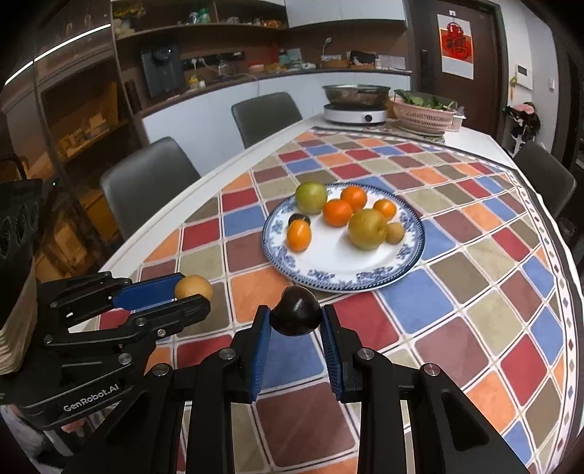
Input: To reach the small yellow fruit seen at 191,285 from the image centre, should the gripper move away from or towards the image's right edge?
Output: away from
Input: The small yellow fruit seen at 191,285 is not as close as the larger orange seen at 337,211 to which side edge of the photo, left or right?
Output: right
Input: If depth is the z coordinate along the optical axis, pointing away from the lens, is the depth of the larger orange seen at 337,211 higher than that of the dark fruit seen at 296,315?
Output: yes
